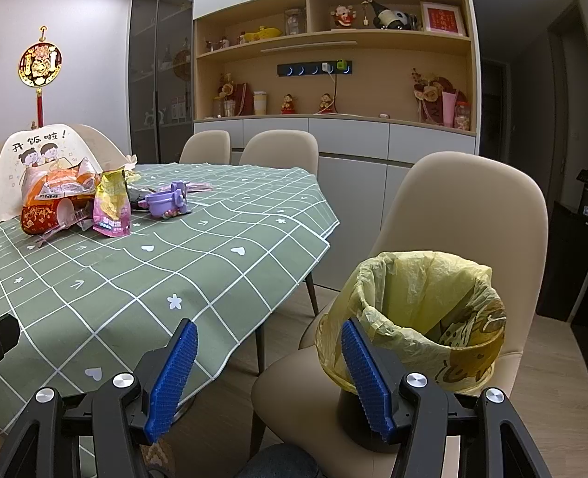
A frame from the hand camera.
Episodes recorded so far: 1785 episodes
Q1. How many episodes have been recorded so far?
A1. So far, 1785 episodes have been recorded.

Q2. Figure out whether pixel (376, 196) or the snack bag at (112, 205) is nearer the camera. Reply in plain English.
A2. That's the snack bag at (112, 205).

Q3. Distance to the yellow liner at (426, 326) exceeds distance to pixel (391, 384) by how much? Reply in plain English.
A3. Estimated 13.3 inches.

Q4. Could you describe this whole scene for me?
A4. This is a dining area with a cloth-covered table, several beige chairs and some colourful packets on the tabletop. A lined bin sits on the nearest chair, and behind it all is a wooden shelf unit with ornaments above pale cabinets. Two pairs of dark gripper fingers with blue tips reach in from the bottom of the view.

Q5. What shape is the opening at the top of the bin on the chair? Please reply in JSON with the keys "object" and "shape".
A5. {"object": "bin opening", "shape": "round"}

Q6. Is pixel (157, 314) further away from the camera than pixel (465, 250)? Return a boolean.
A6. False

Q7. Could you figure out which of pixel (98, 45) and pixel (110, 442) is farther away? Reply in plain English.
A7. The more distant is pixel (98, 45).

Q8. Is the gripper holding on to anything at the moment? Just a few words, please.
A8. Nothing, the jaws look empty.

